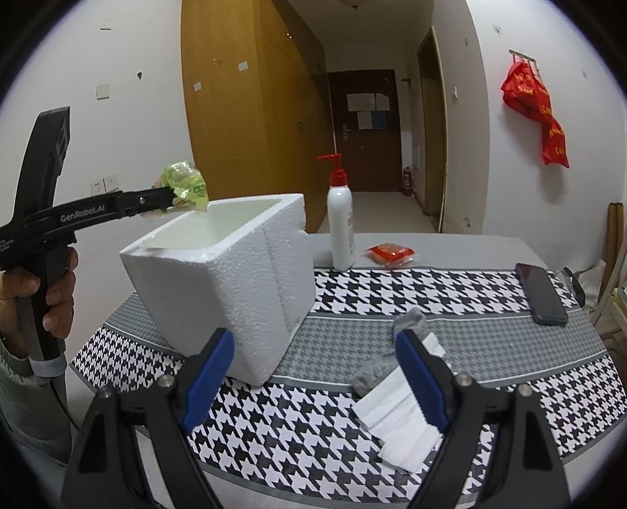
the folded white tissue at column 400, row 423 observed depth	17.6 centimetres
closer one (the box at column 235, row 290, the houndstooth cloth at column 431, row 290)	the box
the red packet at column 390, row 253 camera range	41.6 centimetres
